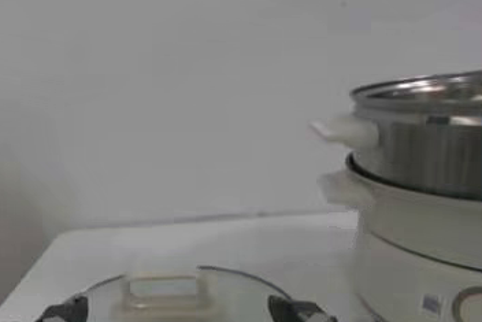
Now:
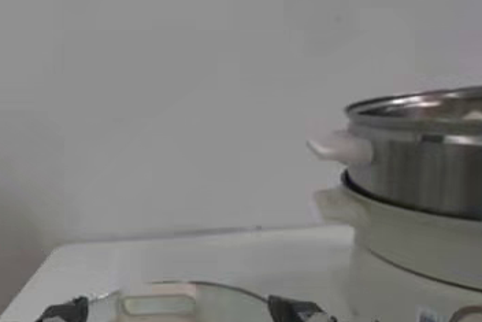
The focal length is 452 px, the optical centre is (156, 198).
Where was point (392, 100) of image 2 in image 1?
[398, 85]
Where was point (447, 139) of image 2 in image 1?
[452, 120]
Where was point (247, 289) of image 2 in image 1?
[252, 274]
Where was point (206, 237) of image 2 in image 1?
[209, 223]
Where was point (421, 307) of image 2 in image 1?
[424, 288]
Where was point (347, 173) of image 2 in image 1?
[352, 156]
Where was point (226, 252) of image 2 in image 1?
[230, 237]
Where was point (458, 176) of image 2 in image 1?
[463, 157]
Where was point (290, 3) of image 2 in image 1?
out of view
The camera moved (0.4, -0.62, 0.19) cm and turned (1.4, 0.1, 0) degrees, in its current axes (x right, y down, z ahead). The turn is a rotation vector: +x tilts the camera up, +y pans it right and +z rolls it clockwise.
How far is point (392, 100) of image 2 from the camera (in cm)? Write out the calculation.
Same point in image 1: (398, 85)
Lens distortion: small
With the camera's turn undone = (398, 85) rotated by (-1.4, -0.1, 0) degrees = (396, 97)
Parallax in x = 396 - 392 = 4 px, too small to triangulate
Depth: about 51.9 cm
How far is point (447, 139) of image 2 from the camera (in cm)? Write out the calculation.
Same point in image 1: (452, 120)
Lens distortion: small
With the camera's turn undone = (452, 120) rotated by (-1.4, -0.1, 0) degrees = (450, 131)
Parallax in y = 131 - 139 = -8 px, too small to triangulate
Depth: about 32.6 cm
